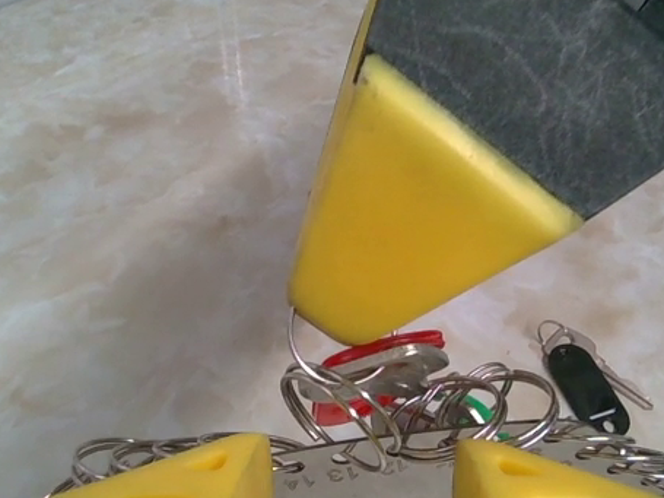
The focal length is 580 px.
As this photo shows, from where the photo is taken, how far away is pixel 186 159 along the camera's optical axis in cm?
37.5

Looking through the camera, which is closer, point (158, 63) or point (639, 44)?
point (639, 44)

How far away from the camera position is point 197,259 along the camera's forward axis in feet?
1.03

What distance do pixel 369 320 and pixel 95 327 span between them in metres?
0.23

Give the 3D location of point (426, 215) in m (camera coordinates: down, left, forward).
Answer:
(-0.004, -0.012, 0.075)

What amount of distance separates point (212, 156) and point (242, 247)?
87mm

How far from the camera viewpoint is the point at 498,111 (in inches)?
2.86

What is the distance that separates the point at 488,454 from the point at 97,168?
34.1cm

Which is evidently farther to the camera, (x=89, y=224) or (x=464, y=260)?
(x=89, y=224)

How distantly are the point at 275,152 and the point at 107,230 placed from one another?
0.12 metres

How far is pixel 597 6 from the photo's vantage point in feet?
0.25

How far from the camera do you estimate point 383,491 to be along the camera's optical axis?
22.4cm

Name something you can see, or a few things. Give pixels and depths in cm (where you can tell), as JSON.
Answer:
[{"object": "black key", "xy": [585, 390], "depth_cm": 25.2}, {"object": "keyring", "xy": [377, 438]}, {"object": "red key", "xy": [406, 338]}]

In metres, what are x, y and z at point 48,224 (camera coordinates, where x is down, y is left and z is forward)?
(-0.014, 0.159, 0.329)

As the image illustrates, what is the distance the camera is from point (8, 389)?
10.02 inches

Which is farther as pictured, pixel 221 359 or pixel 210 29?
pixel 210 29

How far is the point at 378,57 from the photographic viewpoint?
7.2cm

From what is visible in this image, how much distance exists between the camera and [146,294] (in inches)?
11.58
